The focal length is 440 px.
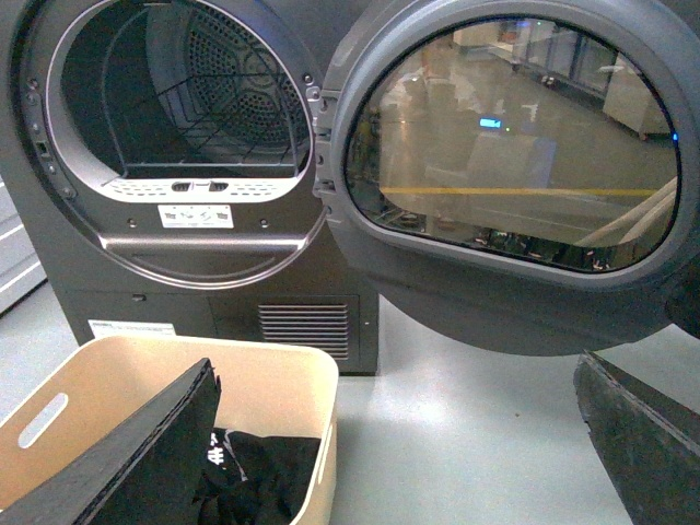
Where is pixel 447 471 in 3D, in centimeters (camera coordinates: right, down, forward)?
(15.0, 31.5, 66.9)

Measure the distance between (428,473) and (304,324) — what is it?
0.316 metres

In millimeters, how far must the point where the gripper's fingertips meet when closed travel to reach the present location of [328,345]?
715

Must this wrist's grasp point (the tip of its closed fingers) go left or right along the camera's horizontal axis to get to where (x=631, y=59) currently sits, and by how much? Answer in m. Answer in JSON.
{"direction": "right", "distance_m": 0.214}

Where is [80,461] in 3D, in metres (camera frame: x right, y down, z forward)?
(-0.043, 0.031, 0.069)

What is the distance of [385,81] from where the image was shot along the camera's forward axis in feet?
1.460

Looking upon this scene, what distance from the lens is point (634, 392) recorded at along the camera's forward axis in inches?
3.22

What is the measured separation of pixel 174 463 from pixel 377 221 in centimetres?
47.2

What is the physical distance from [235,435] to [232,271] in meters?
0.265

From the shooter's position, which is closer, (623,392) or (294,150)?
(623,392)

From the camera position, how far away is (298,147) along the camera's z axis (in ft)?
2.392

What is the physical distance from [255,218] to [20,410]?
0.391 metres

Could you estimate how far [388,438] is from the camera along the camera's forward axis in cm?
72.3

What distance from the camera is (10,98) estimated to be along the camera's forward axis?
598 millimetres

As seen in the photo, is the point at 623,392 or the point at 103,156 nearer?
the point at 623,392

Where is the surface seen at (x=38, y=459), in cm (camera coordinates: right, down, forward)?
(-37.9, 23.4, 52.5)

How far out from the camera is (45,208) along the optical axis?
0.696 metres

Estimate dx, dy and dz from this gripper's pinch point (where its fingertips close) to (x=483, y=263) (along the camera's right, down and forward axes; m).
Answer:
(0.147, -0.028, 0.404)

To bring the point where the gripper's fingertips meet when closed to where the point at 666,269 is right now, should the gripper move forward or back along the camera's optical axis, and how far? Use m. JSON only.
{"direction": "forward", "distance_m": 0.299}

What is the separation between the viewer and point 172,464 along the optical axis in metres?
0.079

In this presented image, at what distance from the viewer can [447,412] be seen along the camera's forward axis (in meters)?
0.767

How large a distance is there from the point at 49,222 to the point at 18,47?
26.4cm

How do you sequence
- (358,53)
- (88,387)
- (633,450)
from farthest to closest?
(88,387)
(358,53)
(633,450)

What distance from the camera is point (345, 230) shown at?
57.6 centimetres

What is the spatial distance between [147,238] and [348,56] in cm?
46.8

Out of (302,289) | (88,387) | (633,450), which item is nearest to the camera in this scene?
(633,450)
